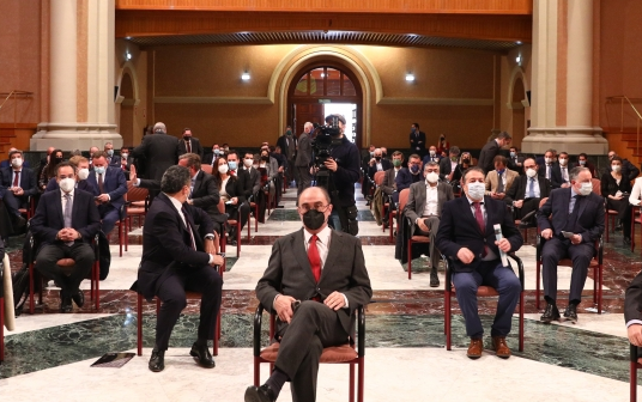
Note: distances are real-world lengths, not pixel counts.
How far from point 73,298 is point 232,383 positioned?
218cm

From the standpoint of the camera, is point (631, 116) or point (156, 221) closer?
point (156, 221)

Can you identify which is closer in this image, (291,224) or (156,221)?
(156,221)

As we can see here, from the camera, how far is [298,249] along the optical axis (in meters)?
4.41

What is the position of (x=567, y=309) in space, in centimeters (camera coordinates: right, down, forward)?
(182, 80, 661)

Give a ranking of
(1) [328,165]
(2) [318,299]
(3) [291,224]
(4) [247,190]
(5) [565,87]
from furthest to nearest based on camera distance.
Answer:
1. (5) [565,87]
2. (3) [291,224]
3. (4) [247,190]
4. (1) [328,165]
5. (2) [318,299]

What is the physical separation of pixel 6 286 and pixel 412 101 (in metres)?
20.2

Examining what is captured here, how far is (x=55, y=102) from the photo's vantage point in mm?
15626

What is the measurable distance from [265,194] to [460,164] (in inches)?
118

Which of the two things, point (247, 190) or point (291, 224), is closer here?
point (247, 190)

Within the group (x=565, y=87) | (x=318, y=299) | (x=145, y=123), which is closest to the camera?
(x=318, y=299)

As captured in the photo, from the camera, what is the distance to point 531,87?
56.5 feet

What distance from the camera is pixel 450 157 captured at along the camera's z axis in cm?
1372

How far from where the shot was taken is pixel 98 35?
1608 centimetres

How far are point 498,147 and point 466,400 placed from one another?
6.99m

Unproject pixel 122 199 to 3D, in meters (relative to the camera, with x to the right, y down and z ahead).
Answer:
(-1.95, -0.02, 8.88)

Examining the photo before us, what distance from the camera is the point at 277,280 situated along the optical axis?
14.5 ft

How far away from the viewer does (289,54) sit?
78.4 ft

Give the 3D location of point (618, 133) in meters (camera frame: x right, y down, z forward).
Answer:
(5.43, -1.23, 16.04)

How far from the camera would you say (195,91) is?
24022 mm

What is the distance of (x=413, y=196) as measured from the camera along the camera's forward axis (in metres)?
8.09

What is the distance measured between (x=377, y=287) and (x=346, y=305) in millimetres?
3614

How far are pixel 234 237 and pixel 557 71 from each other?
7.98m
